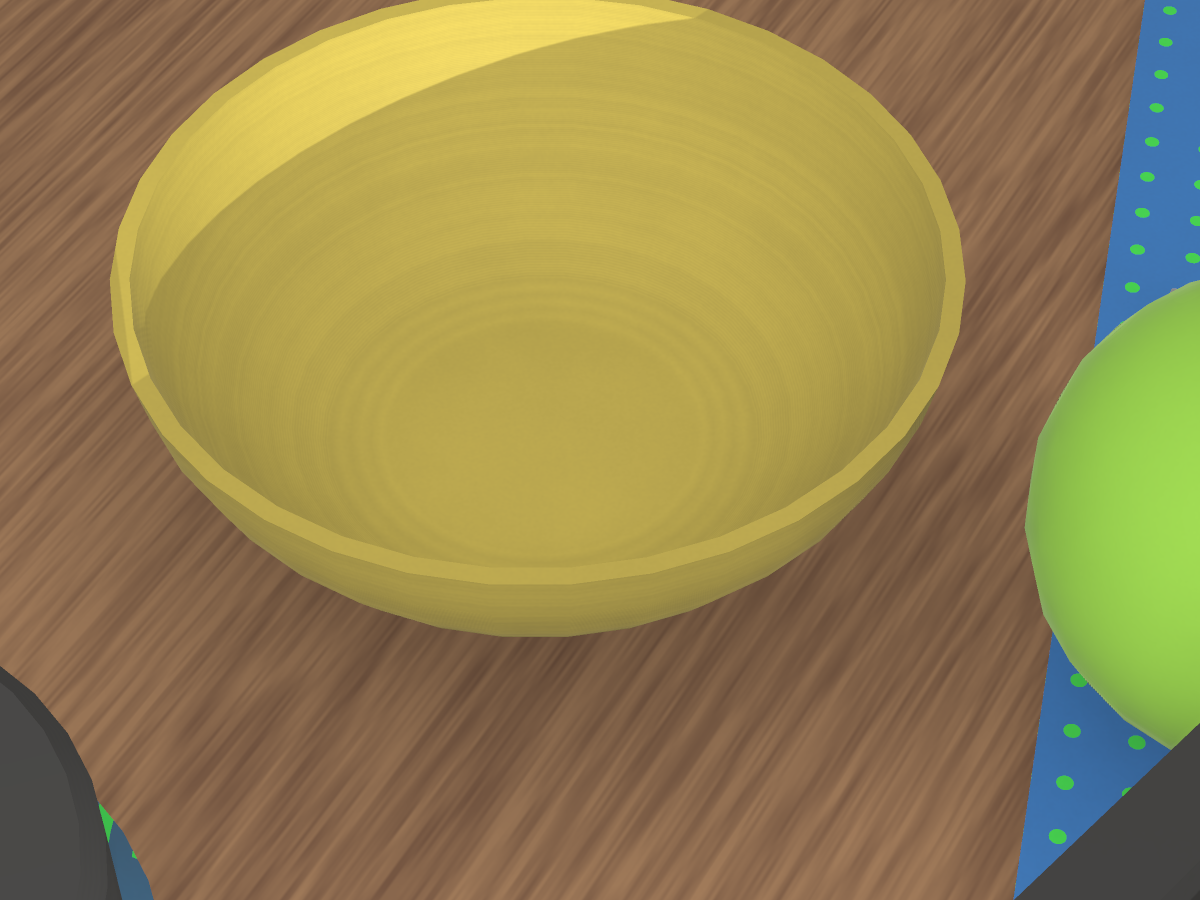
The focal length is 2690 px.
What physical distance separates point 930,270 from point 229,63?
161 mm

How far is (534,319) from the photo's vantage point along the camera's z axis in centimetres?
46.3

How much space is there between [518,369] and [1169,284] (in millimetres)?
116

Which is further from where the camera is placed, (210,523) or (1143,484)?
(210,523)

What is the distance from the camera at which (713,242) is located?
463mm

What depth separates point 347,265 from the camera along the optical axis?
46.0cm

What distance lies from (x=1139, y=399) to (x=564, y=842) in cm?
10.6

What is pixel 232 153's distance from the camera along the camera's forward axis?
444 millimetres

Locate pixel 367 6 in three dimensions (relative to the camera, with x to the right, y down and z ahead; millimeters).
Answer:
(-45, -87, 526)

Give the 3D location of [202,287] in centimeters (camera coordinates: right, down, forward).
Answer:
(-6.5, -2.6, 43.7)

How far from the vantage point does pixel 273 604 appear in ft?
1.399

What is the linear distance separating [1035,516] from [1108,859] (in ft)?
0.461

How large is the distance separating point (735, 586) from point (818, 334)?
7.0 cm

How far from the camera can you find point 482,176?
0.468 m

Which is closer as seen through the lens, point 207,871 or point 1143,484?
point 1143,484

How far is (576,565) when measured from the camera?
16.77 inches

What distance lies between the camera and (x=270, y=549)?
0.391 meters

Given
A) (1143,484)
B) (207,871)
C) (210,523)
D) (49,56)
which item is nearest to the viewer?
(1143,484)

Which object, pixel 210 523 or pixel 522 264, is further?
pixel 522 264

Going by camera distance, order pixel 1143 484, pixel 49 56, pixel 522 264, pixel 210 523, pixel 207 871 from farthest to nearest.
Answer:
pixel 49 56, pixel 522 264, pixel 210 523, pixel 207 871, pixel 1143 484

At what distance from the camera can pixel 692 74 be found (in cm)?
45.9

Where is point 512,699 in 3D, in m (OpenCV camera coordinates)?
(-0.013, 0.038, 0.414)

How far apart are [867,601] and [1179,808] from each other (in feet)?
0.564
